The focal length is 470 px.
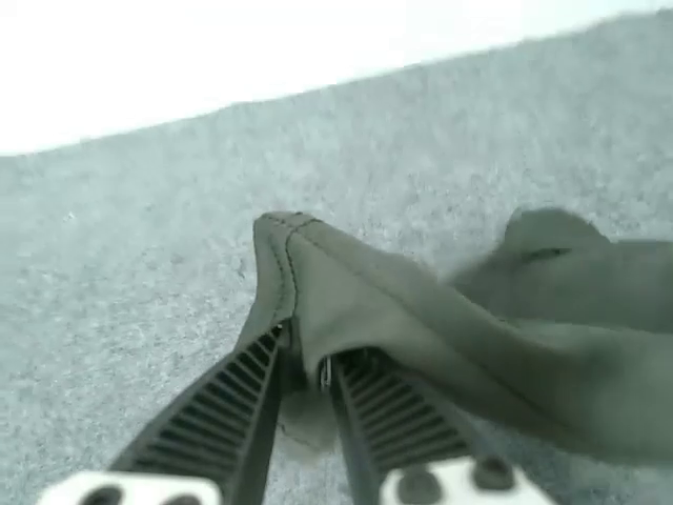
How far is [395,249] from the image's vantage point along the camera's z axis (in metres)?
0.40

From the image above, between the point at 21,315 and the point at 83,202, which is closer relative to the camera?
the point at 21,315

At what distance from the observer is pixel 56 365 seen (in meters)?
0.40

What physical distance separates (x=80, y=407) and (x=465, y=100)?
44.4 centimetres

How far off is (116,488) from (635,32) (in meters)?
0.60

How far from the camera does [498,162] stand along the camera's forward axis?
43.4cm

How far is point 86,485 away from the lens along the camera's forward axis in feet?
0.23

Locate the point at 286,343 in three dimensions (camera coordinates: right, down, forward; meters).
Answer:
(-0.012, 0.023, 0.124)

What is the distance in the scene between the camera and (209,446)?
0.287ft

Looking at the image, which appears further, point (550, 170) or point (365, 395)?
point (550, 170)

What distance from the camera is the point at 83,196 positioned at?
496 millimetres

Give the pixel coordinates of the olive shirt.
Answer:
(442, 327)

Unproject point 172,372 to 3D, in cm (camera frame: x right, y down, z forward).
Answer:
(-12.8, 9.5, 37.7)

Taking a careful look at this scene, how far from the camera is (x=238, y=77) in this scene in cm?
51.4

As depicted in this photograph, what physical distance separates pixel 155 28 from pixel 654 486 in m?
0.55

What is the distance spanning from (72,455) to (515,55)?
54.8 cm

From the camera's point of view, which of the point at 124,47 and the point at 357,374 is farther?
the point at 124,47

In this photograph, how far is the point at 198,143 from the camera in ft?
1.67
